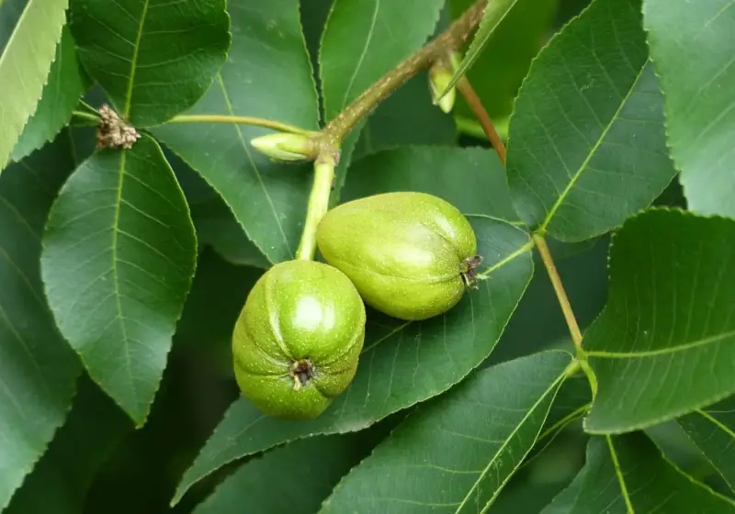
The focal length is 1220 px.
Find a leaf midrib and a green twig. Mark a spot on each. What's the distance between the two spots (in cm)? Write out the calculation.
Leaf midrib: pixel (115, 275), depth ≈ 24.1 cm
Green twig: pixel (240, 121), depth ≈ 24.5 cm
Difference in the image plane ≈ 3.9 cm
Depth difference = 24.5 − 24.1 = 0.4 cm
Distance = √(difference in the image plane² + depth difference²) = √(3.9² + 0.4²) = 3.9 cm
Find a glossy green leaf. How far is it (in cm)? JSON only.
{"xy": [395, 360], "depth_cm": 23.3}
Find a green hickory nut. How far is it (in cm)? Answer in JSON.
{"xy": [402, 252], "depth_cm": 22.2}
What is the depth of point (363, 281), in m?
0.224
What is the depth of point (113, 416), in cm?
29.9
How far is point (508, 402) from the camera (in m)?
0.230
